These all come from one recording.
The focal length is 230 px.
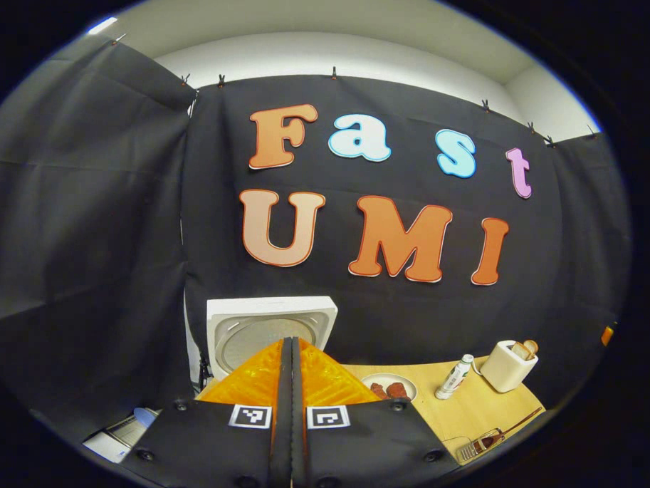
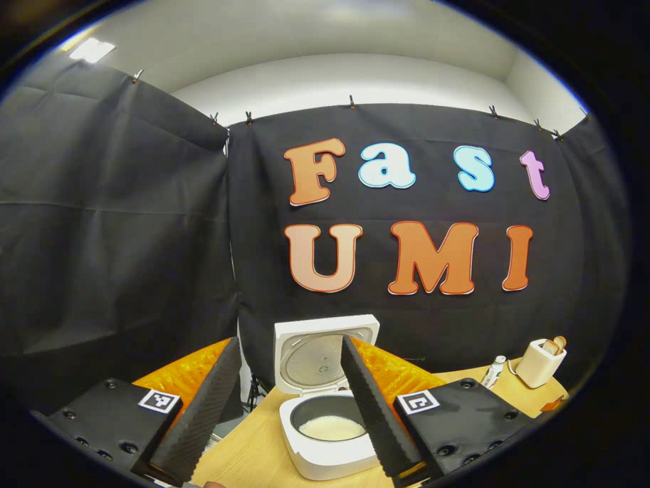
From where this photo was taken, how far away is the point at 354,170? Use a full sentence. Relative to the camera, the point at 354,170 sits at a depth of 80 cm.
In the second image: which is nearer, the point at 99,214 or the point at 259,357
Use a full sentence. Of the point at 99,214 and the point at 259,357, the lower depth value goes to the point at 99,214.
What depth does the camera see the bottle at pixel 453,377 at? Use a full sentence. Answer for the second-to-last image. In camera coordinates, the bottle at pixel 453,377 has a depth of 51 cm.
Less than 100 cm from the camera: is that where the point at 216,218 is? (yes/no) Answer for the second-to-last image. Yes
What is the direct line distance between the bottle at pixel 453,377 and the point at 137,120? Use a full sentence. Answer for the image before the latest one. As the crow flies, the bottle at pixel 453,377 to the point at 137,120 is 140 cm.
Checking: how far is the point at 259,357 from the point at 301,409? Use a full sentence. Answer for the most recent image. The distance separating the point at 259,357 and the point at 301,409 is roughly 64 cm.
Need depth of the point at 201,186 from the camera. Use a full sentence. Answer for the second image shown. From the lens, the point at 201,186 is about 80 cm away.
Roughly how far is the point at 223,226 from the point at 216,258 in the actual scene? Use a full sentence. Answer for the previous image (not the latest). A string stretched from the point at 223,226 to the point at 216,258 would measure 14 cm.
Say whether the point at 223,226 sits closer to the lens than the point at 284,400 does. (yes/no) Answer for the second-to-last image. No
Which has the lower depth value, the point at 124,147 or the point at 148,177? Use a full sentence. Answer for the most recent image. Between the point at 148,177 and the point at 124,147, the nearer to the camera turns out to be the point at 124,147.
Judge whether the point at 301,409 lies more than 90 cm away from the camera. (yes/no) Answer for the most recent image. No
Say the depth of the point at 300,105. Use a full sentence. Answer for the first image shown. From the lens, the point at 300,105 is about 66 cm away.
